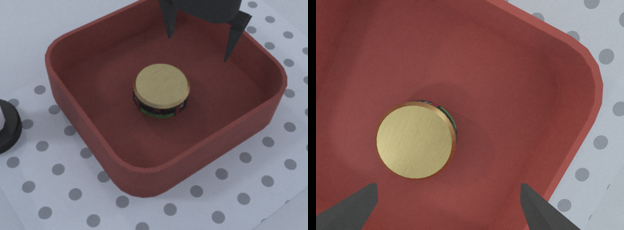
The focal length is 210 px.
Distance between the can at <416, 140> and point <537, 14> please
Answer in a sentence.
A string stretched from the can at <416, 140> to point <537, 14> would measure 19.2 cm.
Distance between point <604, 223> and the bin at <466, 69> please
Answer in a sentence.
A string stretched from point <604, 223> to the bin at <466, 69> would measure 26.5 cm.
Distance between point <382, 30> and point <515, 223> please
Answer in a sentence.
A string stretched from point <382, 30> to point <515, 223> would measure 24.9 cm.
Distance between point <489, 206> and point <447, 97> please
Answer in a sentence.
A string stretched from point <489, 206> to point <447, 97> would measure 14.6 cm.
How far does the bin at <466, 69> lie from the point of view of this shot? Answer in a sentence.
The z-distance from the camera to the bin at <466, 69> is 23.7 cm.
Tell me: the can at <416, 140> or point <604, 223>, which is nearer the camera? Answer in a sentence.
From the camera's viewpoint, the closer of the can at <416, 140> and point <604, 223> is the can at <416, 140>.
